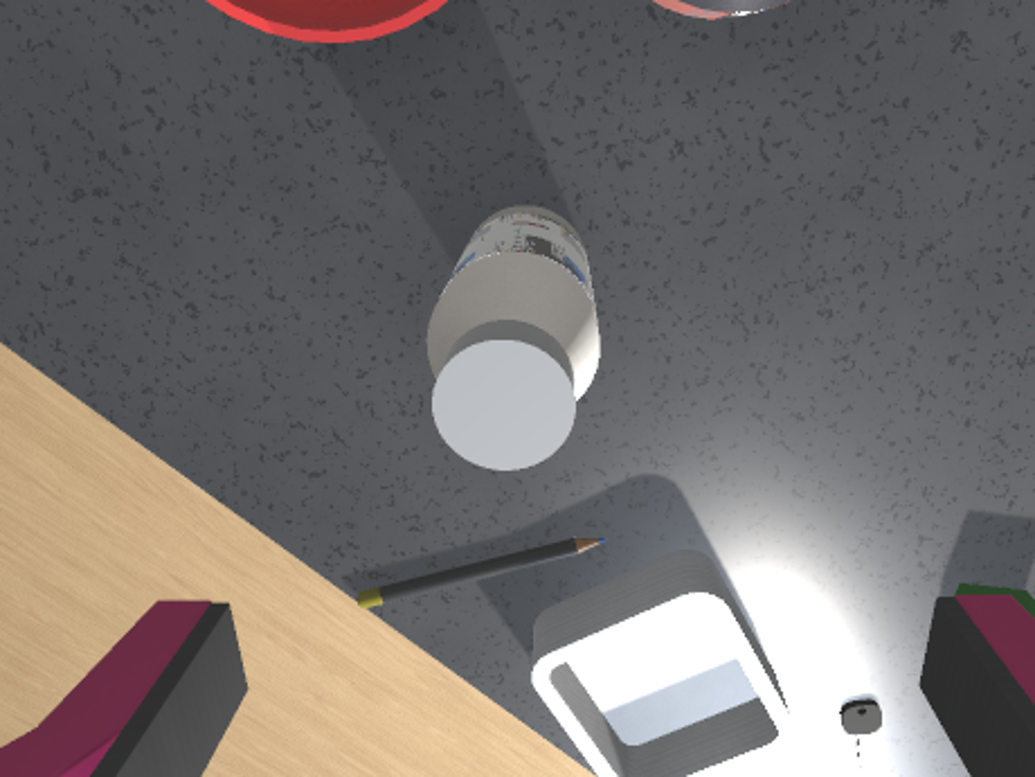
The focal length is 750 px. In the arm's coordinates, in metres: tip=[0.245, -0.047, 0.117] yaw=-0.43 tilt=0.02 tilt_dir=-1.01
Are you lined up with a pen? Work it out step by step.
Pen: at (475, 570)
Going straight down, the gripper lands at: (571, 414)
Error right in the picture ≈ -0.038 m
Error up in the picture ≈ -0.123 m
Picture right, in the arm's axes = (cos(yaw), sin(yaw)) = (cos(-0.43), sin(-0.43)) = (0.909, -0.417)
Picture up, in the arm's axes = (-sin(yaw), cos(yaw)) = (0.417, 0.909)
Move = error right × picture right + error up × picture up = -0.038 × (0.909, -0.417) + (-0.123) × (0.417, 0.909) = (-0.086, -0.096) m
Target = tip + move = (0.245, -0.047) + (-0.086, -0.096) = (0.159, -0.143) m
Distance to move = √((-0.086)² + (-0.096)²) = 0.129 m
Lined up (within 0.02 m)? 0.129 ≥ 0.02, so no
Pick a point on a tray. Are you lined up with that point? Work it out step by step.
Tray: at (660, 674)
Going straight down, the gripper lands at: (571, 414)
Error right in the picture ≈ 0.040 m
Error up in the picture ≈ -0.183 m
Picture right, in the arm's axes = (cos(yaw), sin(yaw)) = (cos(-0.43), sin(-0.43)) = (0.909, -0.417)
Picture up, in the arm's axes = (-sin(yaw), cos(yaw)) = (0.417, 0.909)
Move = error right × picture right + error up × picture up = 0.040 × (0.909, -0.417) + (-0.183) × (0.417, 0.909) = (-0.040, -0.183) m
Target = tip + move = (0.245, -0.047) + (-0.040, -0.183) = (0.205, -0.230) m
Distance to move = √((-0.040)² + (-0.183)²) = 0.187 m
Lined up (within 0.02 m)? 0.187 ≥ 0.02, so no
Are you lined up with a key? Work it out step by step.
Key: at (862, 726)
Going straight down, the gripper lands at: (571, 414)
Error right in the picture ≈ 0.135 m
Error up in the picture ≈ -0.215 m
Picture right, in the arm's axes = (cos(yaw), sin(yaw)) = (cos(-0.43), sin(-0.43)) = (0.909, -0.417)
Picture up, in the arm's axes = (-sin(yaw), cos(yaw)) = (0.417, 0.909)
Move = error right × picture right + error up × picture up = 0.135 × (0.909, -0.417) + (-0.215) × (0.417, 0.909) = (0.033, -0.252) m
Target = tip + move = (0.245, -0.047) + (0.033, -0.252) = (0.278, -0.299) m
Distance to move = √(0.033² + (-0.252)²) = 0.254 m
Lined up (within 0.02 m)? 0.254 ≥ 0.02, so no
